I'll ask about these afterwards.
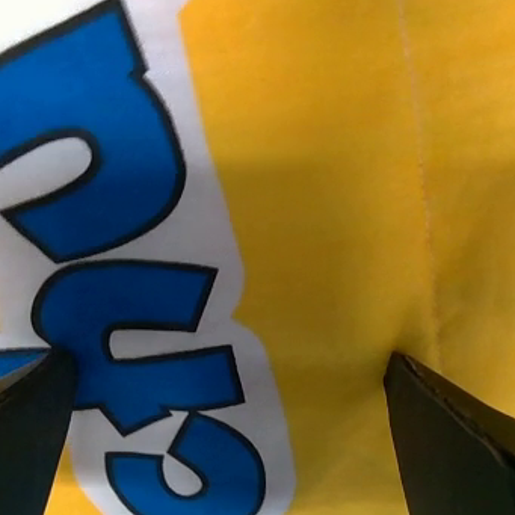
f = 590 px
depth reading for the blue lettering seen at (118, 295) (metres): 0.135
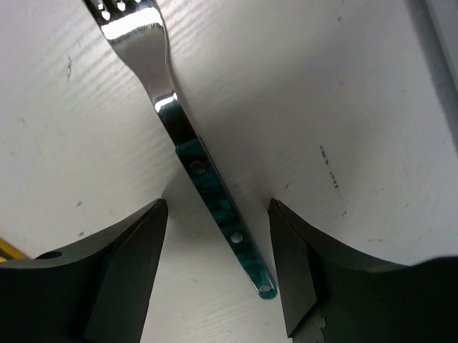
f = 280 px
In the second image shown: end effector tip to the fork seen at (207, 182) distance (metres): 0.020
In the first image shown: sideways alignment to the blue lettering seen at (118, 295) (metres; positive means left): 0.025
